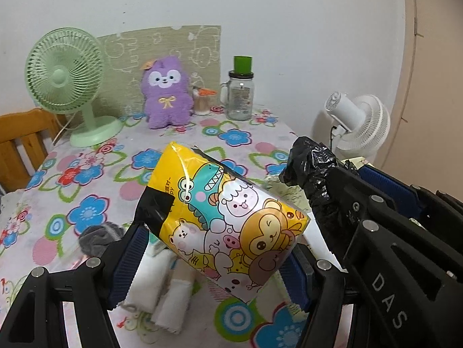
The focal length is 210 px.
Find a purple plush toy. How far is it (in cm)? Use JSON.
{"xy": [166, 94], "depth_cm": 52.7}
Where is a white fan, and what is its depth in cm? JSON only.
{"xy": [359, 124], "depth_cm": 61.4}
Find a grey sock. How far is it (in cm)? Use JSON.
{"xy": [97, 235], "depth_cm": 21.4}
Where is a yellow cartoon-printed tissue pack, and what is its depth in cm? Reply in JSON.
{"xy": [232, 211], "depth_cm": 8.0}
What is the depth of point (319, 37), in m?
0.595
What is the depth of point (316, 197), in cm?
12.5
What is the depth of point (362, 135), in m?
0.599
